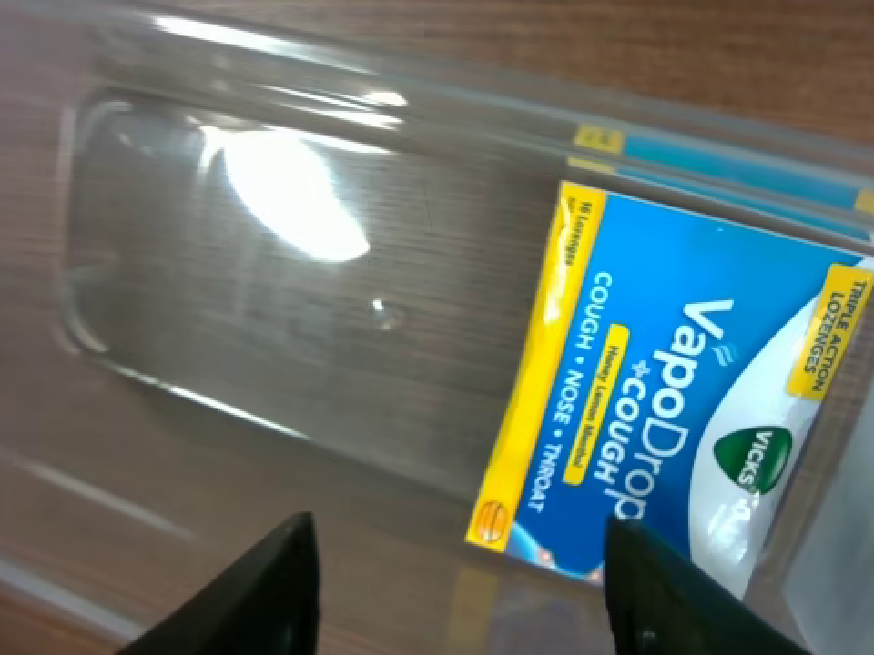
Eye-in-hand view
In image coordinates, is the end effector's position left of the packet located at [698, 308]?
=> yes
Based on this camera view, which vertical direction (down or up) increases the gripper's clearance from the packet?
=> down
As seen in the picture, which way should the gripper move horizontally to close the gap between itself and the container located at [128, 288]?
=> left
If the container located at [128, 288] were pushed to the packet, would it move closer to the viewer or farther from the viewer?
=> closer
